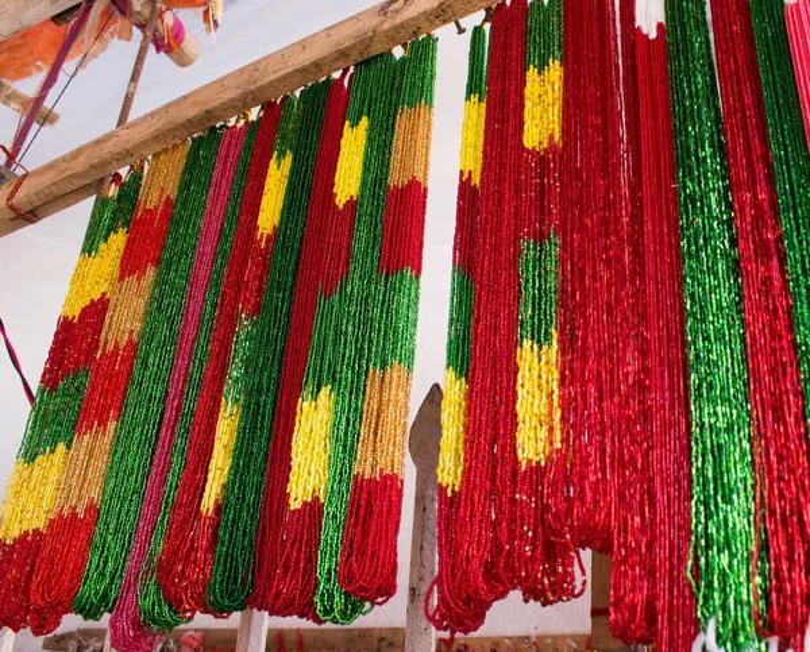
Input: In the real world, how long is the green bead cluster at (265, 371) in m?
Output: 0.55
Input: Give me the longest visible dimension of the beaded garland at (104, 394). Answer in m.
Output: 0.57
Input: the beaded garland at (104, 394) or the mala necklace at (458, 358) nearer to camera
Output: mala necklace
